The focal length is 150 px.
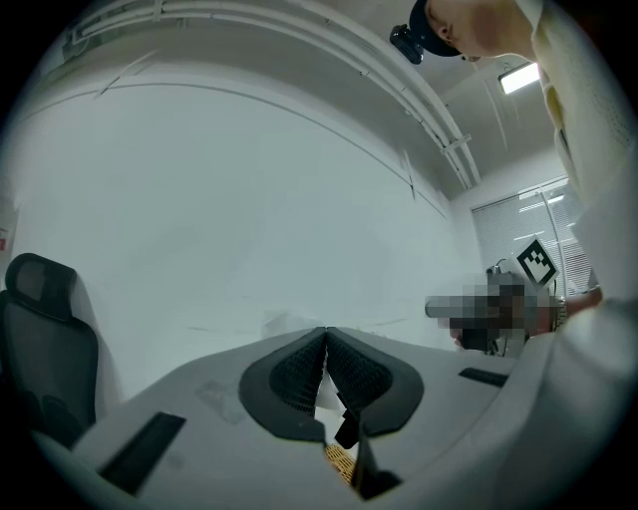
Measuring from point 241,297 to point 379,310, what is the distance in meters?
0.58

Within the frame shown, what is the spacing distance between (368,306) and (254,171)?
2.363 ft

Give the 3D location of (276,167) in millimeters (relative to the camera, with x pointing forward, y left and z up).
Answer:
(546, 180, 354)

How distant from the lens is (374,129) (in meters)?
1.13

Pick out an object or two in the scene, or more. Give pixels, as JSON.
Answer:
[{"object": "woven tissue box", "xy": [340, 461]}, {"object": "white strip", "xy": [321, 396]}]

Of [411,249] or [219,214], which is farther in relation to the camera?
[411,249]

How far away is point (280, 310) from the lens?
17.88 inches

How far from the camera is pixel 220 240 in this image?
406 millimetres

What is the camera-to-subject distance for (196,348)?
1.010 feet

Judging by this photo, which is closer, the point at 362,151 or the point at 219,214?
the point at 219,214

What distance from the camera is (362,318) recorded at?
60.1 centimetres

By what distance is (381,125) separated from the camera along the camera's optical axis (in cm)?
124.5

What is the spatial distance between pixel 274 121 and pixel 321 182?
1.369ft

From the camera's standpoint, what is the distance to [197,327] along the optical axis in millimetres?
324

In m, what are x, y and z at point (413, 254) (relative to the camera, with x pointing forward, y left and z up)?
(0.899, -0.602, 0.004)

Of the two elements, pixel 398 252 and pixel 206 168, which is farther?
pixel 398 252

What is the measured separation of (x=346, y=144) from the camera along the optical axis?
2.647 ft

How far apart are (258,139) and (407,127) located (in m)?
1.80
